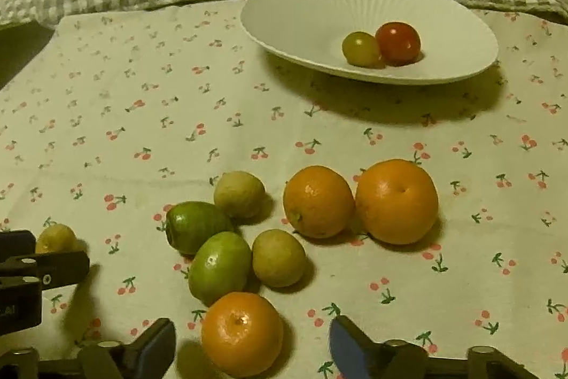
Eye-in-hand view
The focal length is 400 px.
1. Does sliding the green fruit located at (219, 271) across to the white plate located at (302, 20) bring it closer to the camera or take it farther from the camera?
Farther
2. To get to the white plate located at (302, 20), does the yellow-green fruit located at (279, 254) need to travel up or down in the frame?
Up
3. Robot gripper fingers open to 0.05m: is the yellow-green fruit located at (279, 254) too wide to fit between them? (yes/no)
No
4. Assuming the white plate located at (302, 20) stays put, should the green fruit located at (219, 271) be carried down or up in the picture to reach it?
Up
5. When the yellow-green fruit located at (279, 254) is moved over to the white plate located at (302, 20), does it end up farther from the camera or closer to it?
Farther
